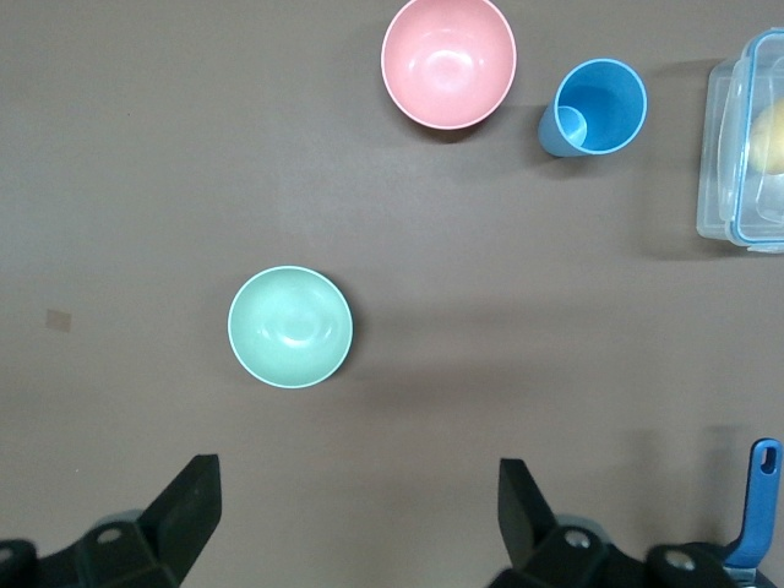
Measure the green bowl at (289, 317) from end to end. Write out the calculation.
Actual span: about 13.9 cm
Edge pixels: (228, 327), (352, 327)
Span in the image = 352 - 228 = 124 px
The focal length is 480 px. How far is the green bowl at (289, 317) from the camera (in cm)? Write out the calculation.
Depth = focal length * actual span / span in the image = 480 * 13.9 / 124 = 53.8 cm
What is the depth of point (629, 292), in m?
0.553
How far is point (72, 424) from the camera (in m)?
0.588
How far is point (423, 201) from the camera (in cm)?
54.6
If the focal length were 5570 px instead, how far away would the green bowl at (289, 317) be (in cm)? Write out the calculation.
Depth = focal length * actual span / span in the image = 5570 * 13.9 / 124 = 624.4 cm
